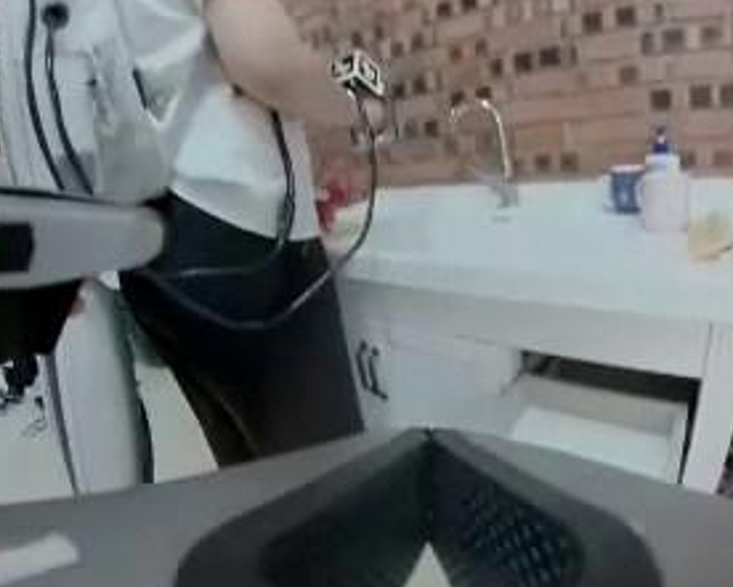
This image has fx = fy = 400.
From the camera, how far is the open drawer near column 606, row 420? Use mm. 537 millimetres
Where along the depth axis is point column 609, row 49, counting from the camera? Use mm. 666 millimetres
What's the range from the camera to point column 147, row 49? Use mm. 420 millimetres
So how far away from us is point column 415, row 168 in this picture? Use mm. 1156 millimetres
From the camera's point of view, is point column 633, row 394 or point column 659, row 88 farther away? point column 659, row 88
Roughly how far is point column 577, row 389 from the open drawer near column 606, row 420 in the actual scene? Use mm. 66 millimetres
